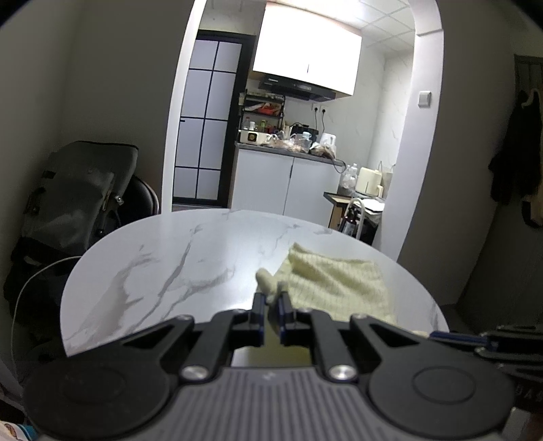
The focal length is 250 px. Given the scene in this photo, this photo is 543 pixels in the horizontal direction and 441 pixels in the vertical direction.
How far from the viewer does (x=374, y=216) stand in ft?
4.512

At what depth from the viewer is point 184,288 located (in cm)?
29.2

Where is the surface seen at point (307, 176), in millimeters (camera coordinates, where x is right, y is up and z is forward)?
(351, 567, 2200)

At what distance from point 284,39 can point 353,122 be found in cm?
125.7

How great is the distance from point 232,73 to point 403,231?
220.4 centimetres

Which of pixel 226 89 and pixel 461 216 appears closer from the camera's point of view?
pixel 461 216

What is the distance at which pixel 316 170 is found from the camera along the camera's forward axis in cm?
218.5

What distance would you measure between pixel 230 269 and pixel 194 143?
7.922ft

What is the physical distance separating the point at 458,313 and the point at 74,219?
7.882ft

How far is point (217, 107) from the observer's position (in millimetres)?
2285

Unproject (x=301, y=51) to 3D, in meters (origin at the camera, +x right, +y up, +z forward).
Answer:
(0.293, 1.696, 1.785)

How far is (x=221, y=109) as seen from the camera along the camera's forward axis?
2299 millimetres

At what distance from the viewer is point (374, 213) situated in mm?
1371

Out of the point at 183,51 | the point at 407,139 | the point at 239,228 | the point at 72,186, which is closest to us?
the point at 239,228

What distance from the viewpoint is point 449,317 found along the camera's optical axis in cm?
148.1

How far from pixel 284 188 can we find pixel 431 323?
2.009m

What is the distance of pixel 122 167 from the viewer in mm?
669

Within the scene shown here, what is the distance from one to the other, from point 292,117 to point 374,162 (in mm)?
1075

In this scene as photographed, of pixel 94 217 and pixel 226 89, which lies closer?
pixel 94 217

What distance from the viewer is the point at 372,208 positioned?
140.5 cm

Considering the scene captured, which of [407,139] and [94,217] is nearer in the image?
[94,217]

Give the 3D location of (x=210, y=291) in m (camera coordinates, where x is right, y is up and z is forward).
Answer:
(-0.071, -0.063, 0.295)

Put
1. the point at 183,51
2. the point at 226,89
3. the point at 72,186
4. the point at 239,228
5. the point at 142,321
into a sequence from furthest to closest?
the point at 226,89 → the point at 183,51 → the point at 72,186 → the point at 239,228 → the point at 142,321
